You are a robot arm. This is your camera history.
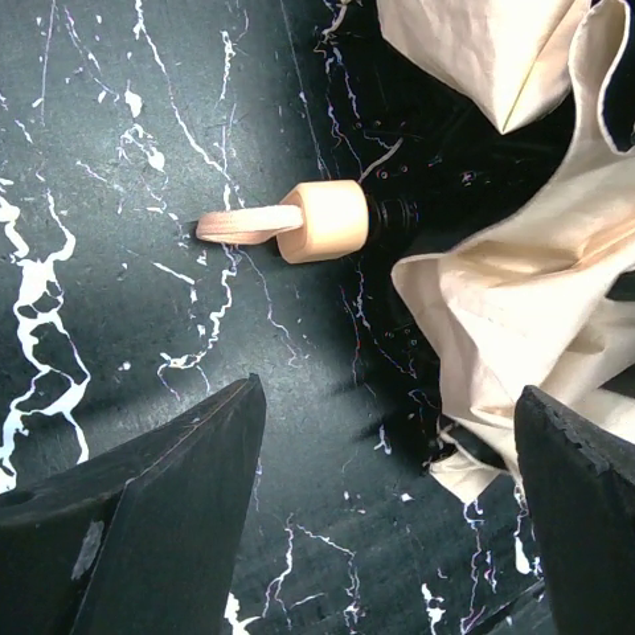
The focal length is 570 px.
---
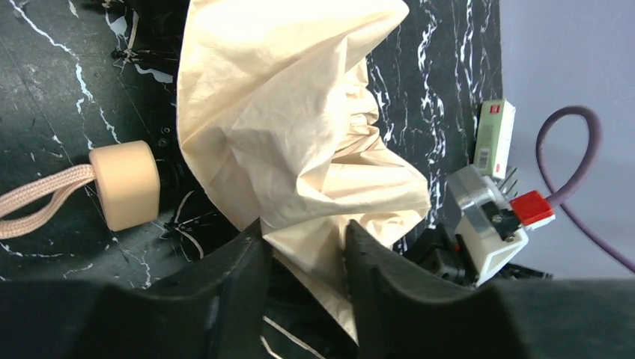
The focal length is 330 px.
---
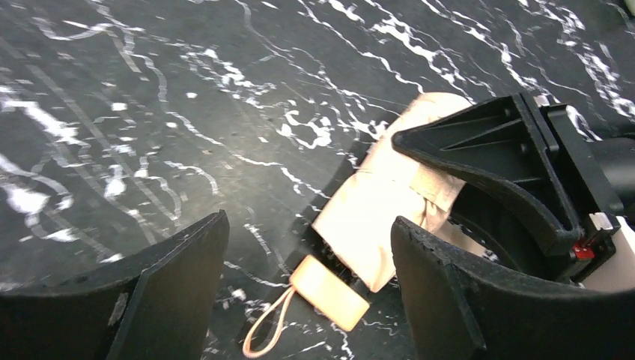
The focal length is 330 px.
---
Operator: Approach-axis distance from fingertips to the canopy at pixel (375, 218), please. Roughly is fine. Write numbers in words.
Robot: Three centimetres
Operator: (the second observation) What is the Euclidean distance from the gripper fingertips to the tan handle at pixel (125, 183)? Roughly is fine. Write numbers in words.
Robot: Eight centimetres
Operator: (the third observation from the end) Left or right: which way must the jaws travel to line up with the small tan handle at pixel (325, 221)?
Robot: Left
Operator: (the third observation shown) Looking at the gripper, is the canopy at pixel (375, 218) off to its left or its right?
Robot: Right
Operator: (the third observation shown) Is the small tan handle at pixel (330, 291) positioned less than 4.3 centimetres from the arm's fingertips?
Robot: Nope
